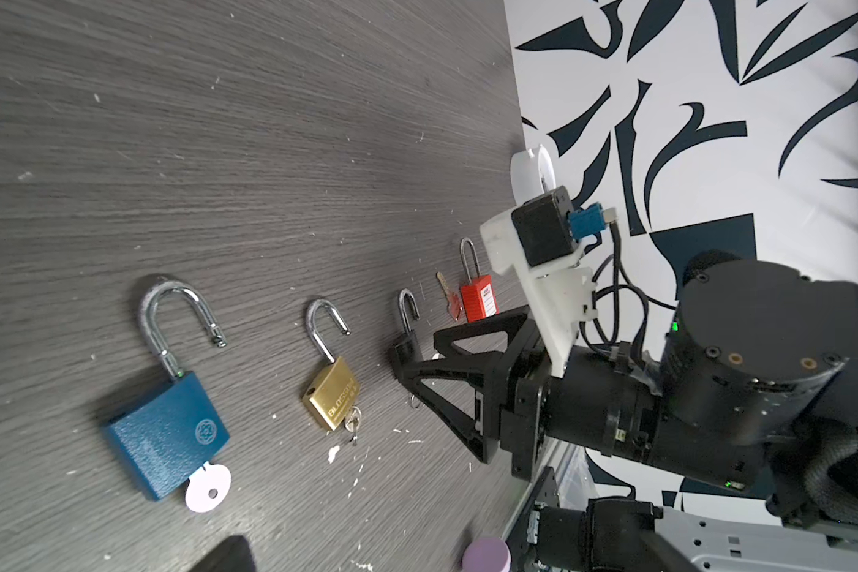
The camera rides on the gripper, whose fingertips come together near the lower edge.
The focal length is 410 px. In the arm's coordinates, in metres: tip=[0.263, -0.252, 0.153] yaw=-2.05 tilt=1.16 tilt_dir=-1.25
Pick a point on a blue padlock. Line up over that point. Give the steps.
Blue padlock: pixel (168, 435)
Spot straight below the gripper: (139, 512)
Gap right in the picture ≈ 0.000 m
Gap up in the picture ≈ 0.028 m
Picture right, in the arm's axes = (cos(yaw), sin(yaw)) = (cos(-2.05), sin(-2.05)) = (-0.461, -0.887)
Picture up, in the arm's axes = (-sin(yaw), cos(yaw)) = (0.887, -0.461)
Move = gap right * picture right + gap up * picture up = 0.000 * (-0.461, -0.887) + 0.028 * (0.887, -0.461) = (0.025, -0.013) m
Target = tip + move = (0.263, -0.252) + (0.025, -0.013) = (0.288, -0.265) m
Distance to move = sqrt(0.025^2 + (-0.013)^2) = 0.028 m
Already lined up (within 0.02 m)? 0.028 >= 0.02, so no
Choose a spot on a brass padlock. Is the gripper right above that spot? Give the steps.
Brass padlock: pixel (332, 394)
Spot straight below the gripper: (139, 512)
Gap right in the picture ≈ 0.091 m
Gap up in the picture ≈ 0.051 m
Picture right, in the arm's axes = (cos(yaw), sin(yaw)) = (cos(-2.05), sin(-2.05)) = (-0.461, -0.887)
Picture up, in the arm's axes = (-sin(yaw), cos(yaw)) = (0.887, -0.461)
Move = gap right * picture right + gap up * picture up = 0.091 * (-0.461, -0.887) + 0.051 * (0.887, -0.461) = (0.003, -0.104) m
Target = tip + move = (0.263, -0.252) + (0.003, -0.104) = (0.266, -0.356) m
Distance to move = sqrt(0.003^2 + (-0.104)^2) = 0.104 m
Lined up (within 0.02 m)? 0.104 >= 0.02, so no
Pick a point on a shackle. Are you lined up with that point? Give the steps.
Shackle: pixel (168, 285)
Spot straight below the gripper: (139, 512)
Gap right in the picture ≈ -0.006 m (measured parallel to the ground, though from here the point appears right of the landing spot)
Gap up in the picture ≈ 0.087 m
Picture right, in the arm's axes = (cos(yaw), sin(yaw)) = (cos(-2.05), sin(-2.05)) = (-0.461, -0.887)
Picture up, in the arm's axes = (-sin(yaw), cos(yaw)) = (0.887, -0.461)
Move = gap right * picture right + gap up * picture up = -0.006 * (-0.461, -0.887) + 0.087 * (0.887, -0.461) = (0.080, -0.035) m
Target = tip + move = (0.263, -0.252) + (0.080, -0.035) = (0.343, -0.287) m
Distance to move = sqrt(0.080^2 + (-0.035)^2) = 0.087 m
Lined up (within 0.02 m)? 0.087 >= 0.02, so no
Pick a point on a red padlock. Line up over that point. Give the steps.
Red padlock: pixel (479, 300)
Spot straight below the gripper: (139, 512)
Gap right in the picture ≈ 0.270 m
Gap up in the picture ≈ 0.151 m
Picture right, in the arm's axes = (cos(yaw), sin(yaw)) = (cos(-2.05), sin(-2.05)) = (-0.461, -0.887)
Picture up, in the arm's axes = (-sin(yaw), cos(yaw)) = (0.887, -0.461)
Move = gap right * picture right + gap up * picture up = 0.270 * (-0.461, -0.887) + 0.151 * (0.887, -0.461) = (0.009, -0.309) m
Target = tip + move = (0.263, -0.252) + (0.009, -0.309) = (0.272, -0.561) m
Distance to move = sqrt(0.009^2 + (-0.309)^2) = 0.309 m
Already lined up (within 0.02 m)? 0.309 >= 0.02, so no
